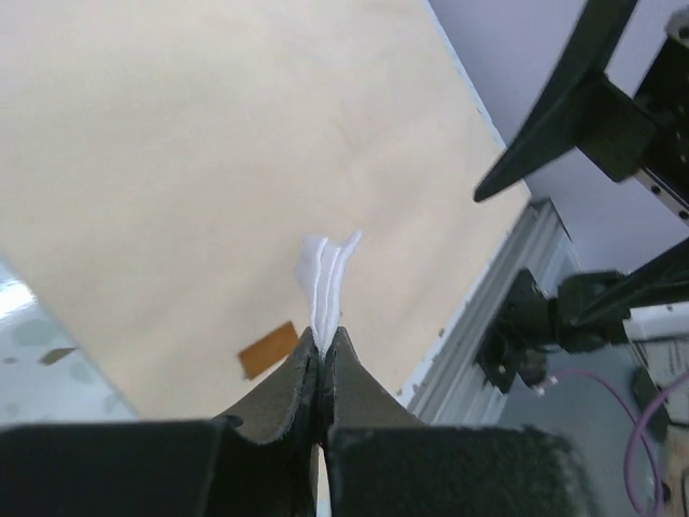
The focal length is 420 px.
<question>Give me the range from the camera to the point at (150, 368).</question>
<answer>28.0 centimetres from the camera.</answer>
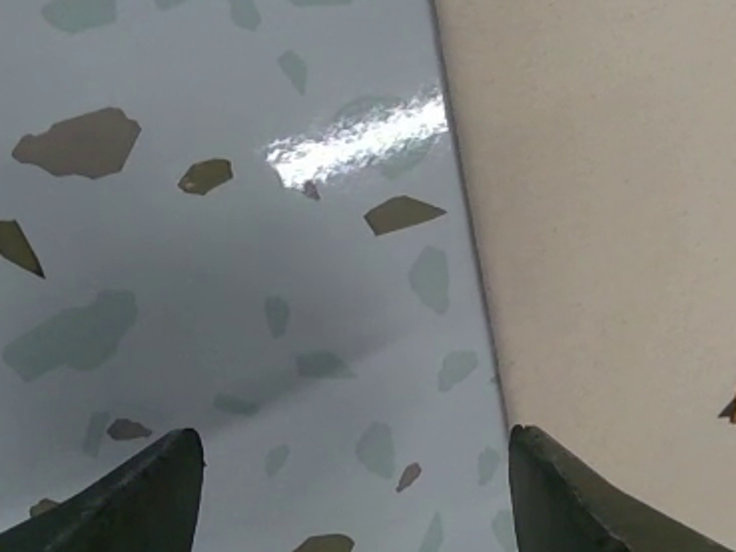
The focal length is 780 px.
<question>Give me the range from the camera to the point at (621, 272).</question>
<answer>19.4 centimetres from the camera.</answer>
